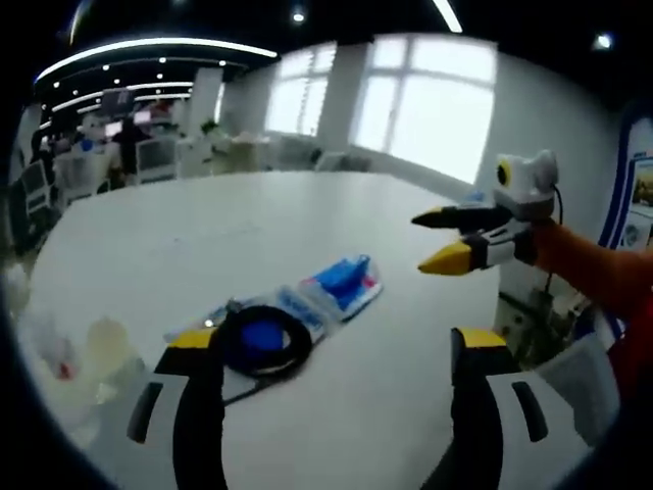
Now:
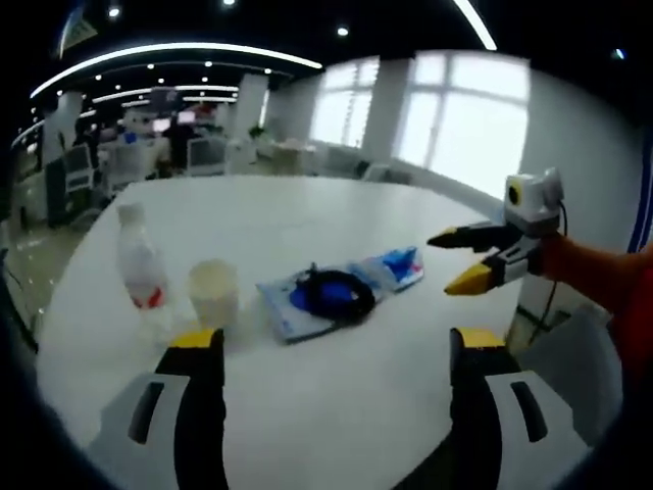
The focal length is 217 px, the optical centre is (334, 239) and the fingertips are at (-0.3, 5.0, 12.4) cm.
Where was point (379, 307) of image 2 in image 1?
[322, 345]
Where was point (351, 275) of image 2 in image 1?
[280, 310]
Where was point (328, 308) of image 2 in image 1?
[251, 363]
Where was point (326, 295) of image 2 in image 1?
[248, 344]
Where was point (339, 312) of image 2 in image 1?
[265, 367]
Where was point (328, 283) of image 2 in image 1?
[251, 325]
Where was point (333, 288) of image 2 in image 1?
[257, 332]
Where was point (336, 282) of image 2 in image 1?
[262, 322]
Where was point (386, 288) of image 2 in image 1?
[330, 319]
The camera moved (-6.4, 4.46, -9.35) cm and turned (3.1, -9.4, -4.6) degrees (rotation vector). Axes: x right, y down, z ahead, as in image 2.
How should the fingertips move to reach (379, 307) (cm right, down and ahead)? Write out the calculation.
In image 1: (322, 345)
Lens distortion: too large to triangulate
Depth by eye: about 34.9 cm
Right of the camera: about 7.5 cm
Down from the camera: about 11.5 cm
From the fingertips = (right, down, depth) - fingertips = (7.5, 11.5, 34.9) - (-0.3, 5.0, 12.4) = (7.8, 6.5, 22.5) cm
Would closing now pinch that exact spot? no
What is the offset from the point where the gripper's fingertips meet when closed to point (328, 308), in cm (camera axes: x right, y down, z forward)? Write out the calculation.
In image 1: (251, 363)
Lens distortion: too large to triangulate
Depth by eye: about 30.0 cm
Right of the camera: about -1.0 cm
Down from the camera: about 9.9 cm
From the fingertips = (right, down, depth) - fingertips = (-1.0, 9.9, 30.0) - (-0.3, 5.0, 12.4) = (-0.7, 4.9, 17.6) cm
Would closing now pinch that exact spot? no
